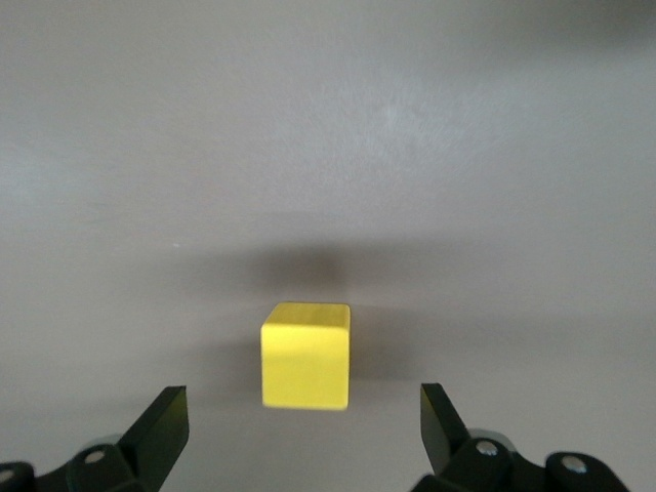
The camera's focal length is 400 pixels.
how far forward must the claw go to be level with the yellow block 5.9 cm
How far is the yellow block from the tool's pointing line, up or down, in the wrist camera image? 0.4 cm up
